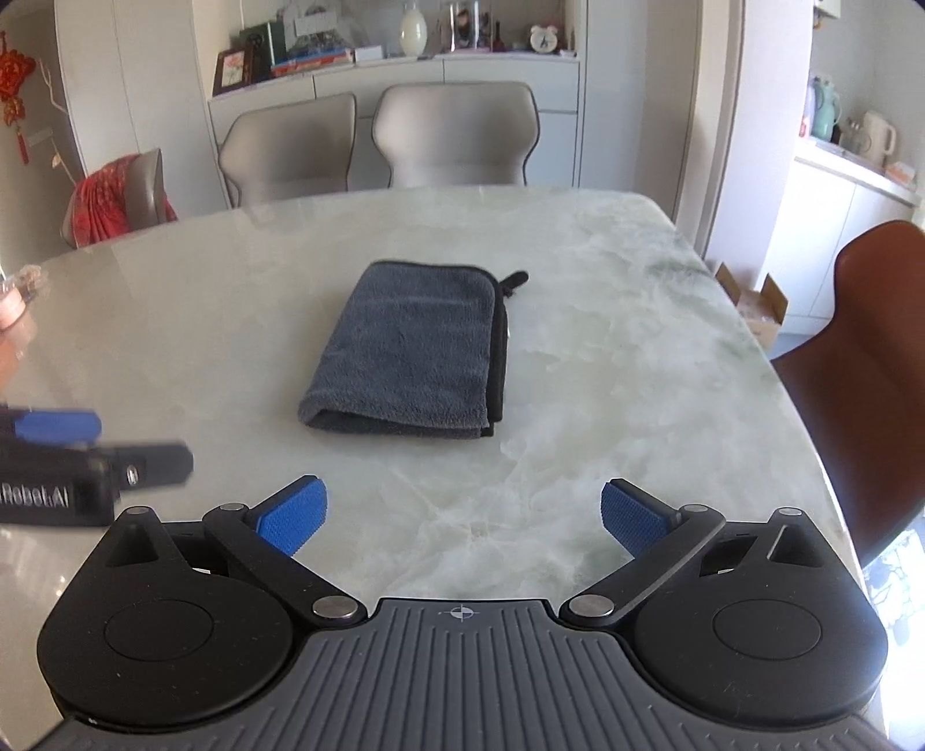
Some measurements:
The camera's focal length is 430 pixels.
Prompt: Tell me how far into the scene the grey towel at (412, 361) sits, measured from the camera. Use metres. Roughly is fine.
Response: Estimated at 0.32 metres.

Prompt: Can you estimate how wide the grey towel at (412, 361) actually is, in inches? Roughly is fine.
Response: I'd say 6 inches.

